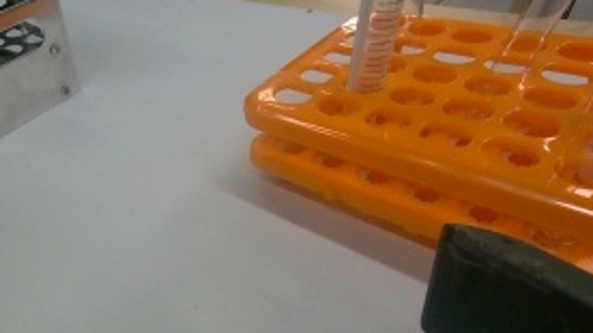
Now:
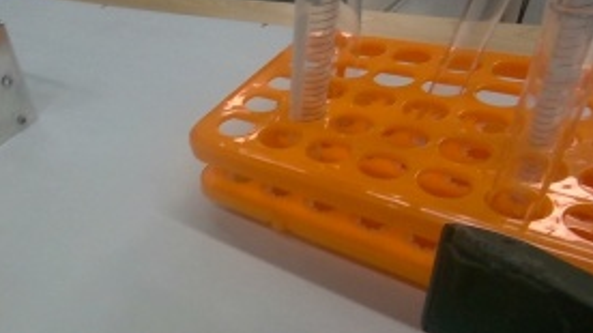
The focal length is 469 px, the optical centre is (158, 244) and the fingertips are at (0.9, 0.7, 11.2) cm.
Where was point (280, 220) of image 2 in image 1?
[332, 190]
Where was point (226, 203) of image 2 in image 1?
[276, 172]
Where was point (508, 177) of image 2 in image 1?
[579, 149]
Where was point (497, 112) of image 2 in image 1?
[565, 90]
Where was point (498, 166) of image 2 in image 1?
[569, 139]
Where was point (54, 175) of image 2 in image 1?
[99, 142]
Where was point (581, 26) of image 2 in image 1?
out of view
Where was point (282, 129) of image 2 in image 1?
[339, 100]
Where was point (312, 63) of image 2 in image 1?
[374, 39]
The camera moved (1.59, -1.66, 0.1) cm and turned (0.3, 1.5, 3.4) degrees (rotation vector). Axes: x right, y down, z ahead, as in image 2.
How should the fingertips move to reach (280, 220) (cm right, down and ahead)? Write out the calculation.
Match in image 1: (332, 190)
Lens distortion: small
Without the rotation = (332, 190) rotated by (-0.3, -1.5, -3.4) degrees = (315, 183)
Parallax in y = 183 - 220 = -37 px
Pixels from centre = 183 - 244 = -61 px
Depth = (focal length · move down - pixels from centre · move ahead) / parallax = (469 · (-1.66) - (-61) · 0.1) / (-37) = (-778.54 - (-6.1)) / (-37) = -772.44 / (-37) = 20.9 cm
Right of the camera = (x - centre x) · depth / focal length = (280 - 158) · 20.9 / 469 = 5.4 cm
Down from the camera = (y - centre y) · depth / focal length = (220 - 244) · 20.9 / 469 = -1.1 cm
Offset = (right, down, depth) - fingertips = (5.4, -1.1, 20.9) - (0.9, 0.7, 11.2) = (4.5, -1.8, 9.7) cm
Between the fingers? no
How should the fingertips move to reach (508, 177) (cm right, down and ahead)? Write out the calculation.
Match in image 1: (579, 149)
Lens distortion: small
Without the rotation = (579, 149) rotated by (-0.3, -1.5, -3.4) degrees = (551, 130)
Parallax in y = 130 - 177 = -47 px
Pixels from centre = 130 - 244 = -114 px
Depth = (focal length · move down - pixels from centre · move ahead) / parallax = (469 · (-1.66) - (-114) · 0.1) / (-47) = (-778.54 - (-11.4)) / (-47) = -767.14 / (-47) = 16.3 cm
Right of the camera ≈ 12.3 cm
Down from the camera ≈ -2.4 cm
Offset = (right, down, depth) - fingertips = (12.3, -2.4, 16.3) - (0.9, 0.7, 11.2) = (11.4, -3.1, 5.1) cm
Between the fingers? no
